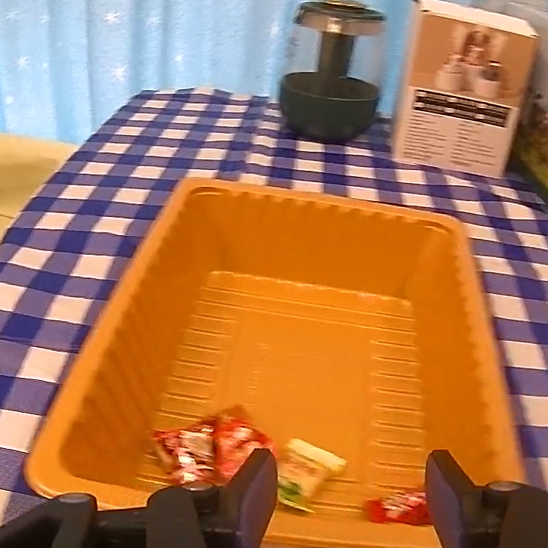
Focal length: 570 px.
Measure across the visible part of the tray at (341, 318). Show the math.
Real size ≈ 21.5 cm
Opposite edges: (89, 335), (509, 401)
Size in pixels = √((509 - 89)² + (401 - 335)²) = 425 px
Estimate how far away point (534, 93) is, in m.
0.620
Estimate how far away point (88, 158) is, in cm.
53.8
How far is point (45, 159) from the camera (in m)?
0.938
